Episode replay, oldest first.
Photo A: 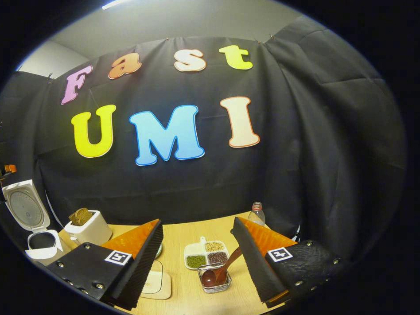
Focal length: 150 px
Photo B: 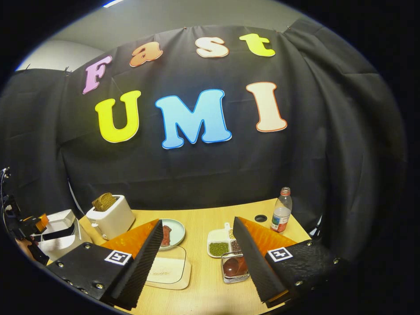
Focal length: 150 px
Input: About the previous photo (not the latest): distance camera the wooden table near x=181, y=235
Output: About 20.8 inches
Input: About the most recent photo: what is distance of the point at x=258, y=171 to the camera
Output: About 28.4 inches
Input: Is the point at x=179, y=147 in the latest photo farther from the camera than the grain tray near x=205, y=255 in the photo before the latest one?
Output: Yes
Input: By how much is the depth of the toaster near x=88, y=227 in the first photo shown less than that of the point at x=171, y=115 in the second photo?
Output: 13.3 inches
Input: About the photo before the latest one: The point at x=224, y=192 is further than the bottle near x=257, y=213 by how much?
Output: About 13.1 inches
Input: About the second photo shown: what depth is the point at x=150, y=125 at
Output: About 26.5 inches
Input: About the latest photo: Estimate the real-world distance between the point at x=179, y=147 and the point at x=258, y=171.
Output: About 17.1 inches
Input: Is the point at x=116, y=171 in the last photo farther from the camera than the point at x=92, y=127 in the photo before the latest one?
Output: Yes
